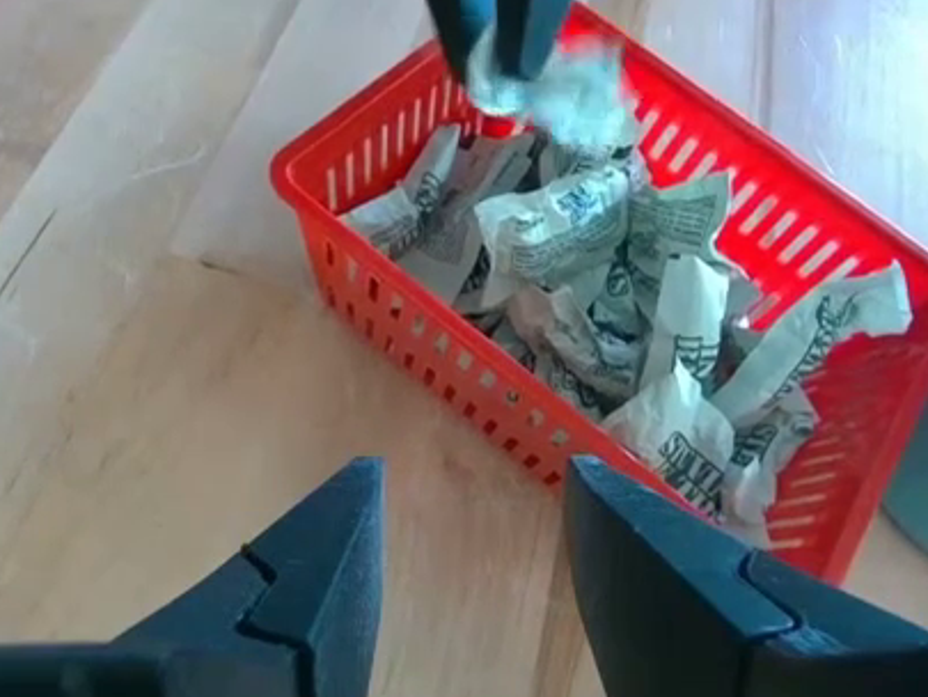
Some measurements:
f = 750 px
To get the tool pointing straight at the bin @ (376, 306), which way do I go and by how much? Answer in a sentence.
To aim the arm at the bin @ (376, 306), jog it 2.1 centimetres to the left and 0.7 centimetres up.
Tell me how far into the scene the bin @ (376, 306) sits, measured from the camera. Answer in a sentence.
The camera depth at the bin @ (376, 306) is 18.1 centimetres.
